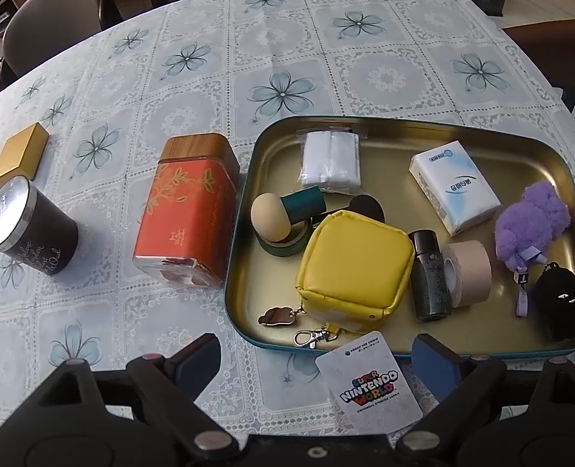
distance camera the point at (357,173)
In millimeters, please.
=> The depth is 293mm.
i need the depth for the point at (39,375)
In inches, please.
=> I'd estimate 11.5in.
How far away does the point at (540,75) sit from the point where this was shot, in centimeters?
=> Somewhere near 35.4cm.
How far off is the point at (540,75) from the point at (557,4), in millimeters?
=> My estimate is 2440mm.
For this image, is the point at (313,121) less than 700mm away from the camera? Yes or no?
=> yes
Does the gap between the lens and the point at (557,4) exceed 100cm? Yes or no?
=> yes
